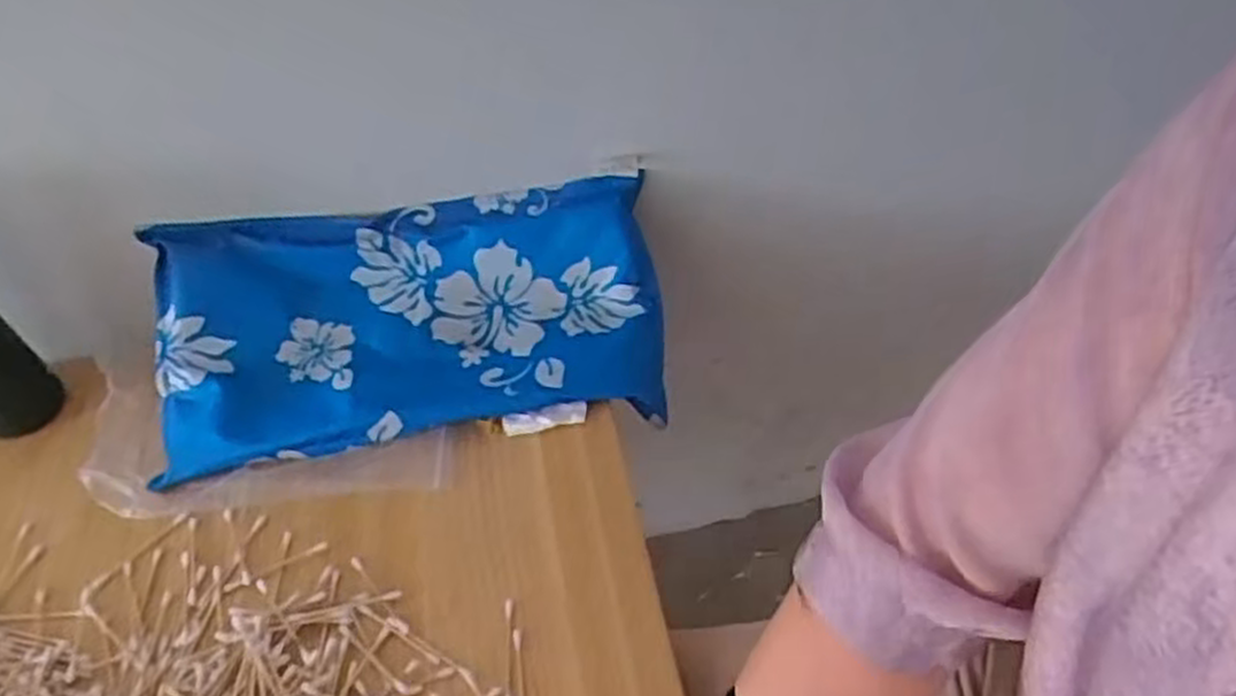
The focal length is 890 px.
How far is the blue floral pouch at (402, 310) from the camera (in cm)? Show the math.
Endpoints: (155, 357), (662, 300)
True span ≈ 37.6 cm
Apparent span = √((662 - 155)² + (357 - 300)²) = 510 px
Depth = focal length × true span / apparent span = 890 × 37.6 / 510 = 65.6 cm
